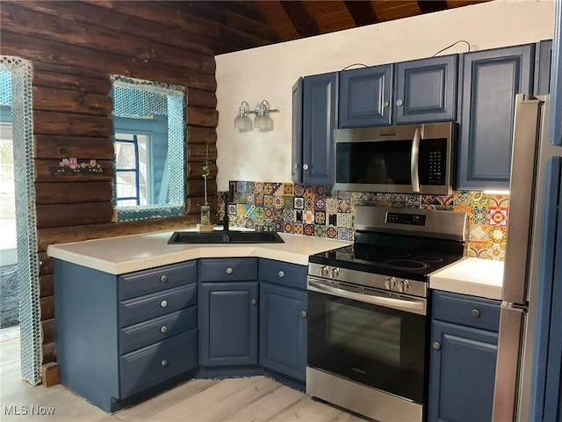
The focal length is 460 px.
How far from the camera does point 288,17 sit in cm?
405

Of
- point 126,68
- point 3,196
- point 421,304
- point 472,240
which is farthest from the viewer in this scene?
point 3,196

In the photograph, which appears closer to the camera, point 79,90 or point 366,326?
point 366,326

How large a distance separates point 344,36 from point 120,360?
2482mm

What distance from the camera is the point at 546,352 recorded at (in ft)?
2.99

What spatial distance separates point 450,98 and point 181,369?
7.42ft

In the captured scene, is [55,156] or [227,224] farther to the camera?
[227,224]

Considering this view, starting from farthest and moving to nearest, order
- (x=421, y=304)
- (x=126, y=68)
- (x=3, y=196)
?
(x=3, y=196) → (x=126, y=68) → (x=421, y=304)

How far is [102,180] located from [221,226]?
1.06 meters

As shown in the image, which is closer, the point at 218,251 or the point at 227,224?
the point at 218,251

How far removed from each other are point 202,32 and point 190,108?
0.63 meters

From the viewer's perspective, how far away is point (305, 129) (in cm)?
308

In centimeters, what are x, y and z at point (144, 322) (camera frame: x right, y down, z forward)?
(-79, 65, 270)

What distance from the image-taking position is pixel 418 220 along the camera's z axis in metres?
2.84

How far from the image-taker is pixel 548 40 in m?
2.20

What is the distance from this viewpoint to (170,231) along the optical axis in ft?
11.9

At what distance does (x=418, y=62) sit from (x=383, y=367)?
5.44 feet

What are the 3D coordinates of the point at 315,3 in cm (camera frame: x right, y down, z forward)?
(28, -170, 379)

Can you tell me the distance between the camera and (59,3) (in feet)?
9.36

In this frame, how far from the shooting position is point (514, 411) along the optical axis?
4.29ft

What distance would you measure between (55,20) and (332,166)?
6.32 ft

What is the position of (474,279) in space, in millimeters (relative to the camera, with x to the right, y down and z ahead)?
(917, 322, 2199)

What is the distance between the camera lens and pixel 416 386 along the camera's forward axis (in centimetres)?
231
